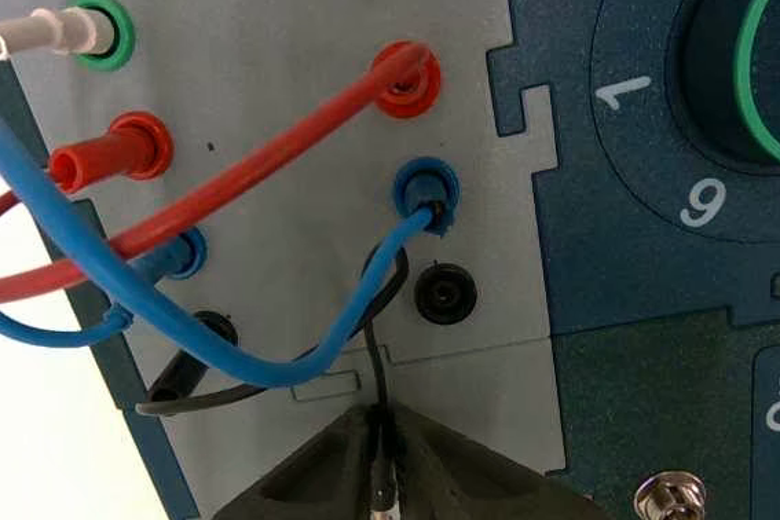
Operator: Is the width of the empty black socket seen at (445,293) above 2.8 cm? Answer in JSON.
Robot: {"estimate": false}
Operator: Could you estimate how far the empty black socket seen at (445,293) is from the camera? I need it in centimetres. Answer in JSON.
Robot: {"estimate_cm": 13.1}
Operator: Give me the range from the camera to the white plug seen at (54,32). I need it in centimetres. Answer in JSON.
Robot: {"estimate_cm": 9.8}
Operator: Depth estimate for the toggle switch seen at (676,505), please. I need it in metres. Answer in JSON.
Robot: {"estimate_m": 0.141}
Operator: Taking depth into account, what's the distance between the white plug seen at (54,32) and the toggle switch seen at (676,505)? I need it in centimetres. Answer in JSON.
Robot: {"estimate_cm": 16.3}
